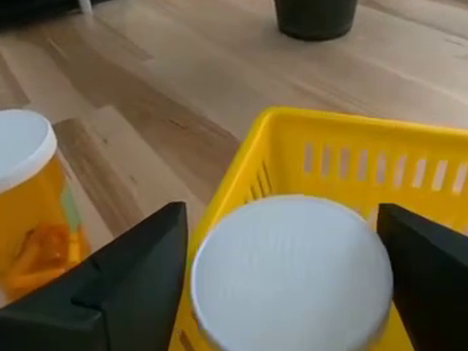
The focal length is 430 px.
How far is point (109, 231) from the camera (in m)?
0.202
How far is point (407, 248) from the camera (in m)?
0.089
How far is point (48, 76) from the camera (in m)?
0.338
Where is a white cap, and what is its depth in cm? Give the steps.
Position in the image: (291, 284)
Edges: (191, 288), (393, 288)
Size in pixels = 393 - 191 = 202 px
Actual size ~ 4.3 cm
Depth = focal length * actual size / size in pixels = 430 * 4.3 / 202 = 9.2 cm
